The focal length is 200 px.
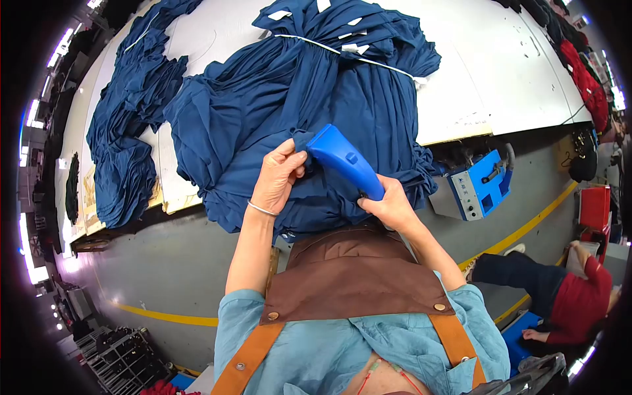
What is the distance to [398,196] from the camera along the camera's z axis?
323 mm

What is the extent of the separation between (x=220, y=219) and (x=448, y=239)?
1710 mm

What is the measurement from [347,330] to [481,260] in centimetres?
162.7

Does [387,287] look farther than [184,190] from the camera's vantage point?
No

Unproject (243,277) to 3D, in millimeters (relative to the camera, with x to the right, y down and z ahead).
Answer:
(-150, 154, 316)

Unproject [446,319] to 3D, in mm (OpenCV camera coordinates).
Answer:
(142, 152, 174)

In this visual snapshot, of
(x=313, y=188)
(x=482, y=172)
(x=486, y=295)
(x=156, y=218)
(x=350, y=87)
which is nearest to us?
(x=313, y=188)

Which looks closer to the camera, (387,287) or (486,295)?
(387,287)

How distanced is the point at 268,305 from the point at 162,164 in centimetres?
68.0

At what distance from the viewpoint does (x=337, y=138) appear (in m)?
0.302

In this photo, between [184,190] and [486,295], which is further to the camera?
[486,295]

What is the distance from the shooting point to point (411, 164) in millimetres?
461

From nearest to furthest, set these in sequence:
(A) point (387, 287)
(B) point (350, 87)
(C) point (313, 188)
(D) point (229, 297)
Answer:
(A) point (387, 287) < (D) point (229, 297) < (C) point (313, 188) < (B) point (350, 87)

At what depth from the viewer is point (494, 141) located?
0.800 metres

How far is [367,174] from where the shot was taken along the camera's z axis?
0.303 meters

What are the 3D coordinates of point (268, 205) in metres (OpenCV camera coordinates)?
(-0.094, 0.022, 0.314)

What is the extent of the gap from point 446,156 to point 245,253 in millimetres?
1122

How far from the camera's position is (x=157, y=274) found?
1477 millimetres

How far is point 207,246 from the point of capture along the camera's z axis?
1.364m

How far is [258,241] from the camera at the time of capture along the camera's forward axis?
0.323m

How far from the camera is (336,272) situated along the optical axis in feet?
0.824

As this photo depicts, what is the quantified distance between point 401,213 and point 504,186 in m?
0.939

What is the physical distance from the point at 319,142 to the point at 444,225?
4.752 feet
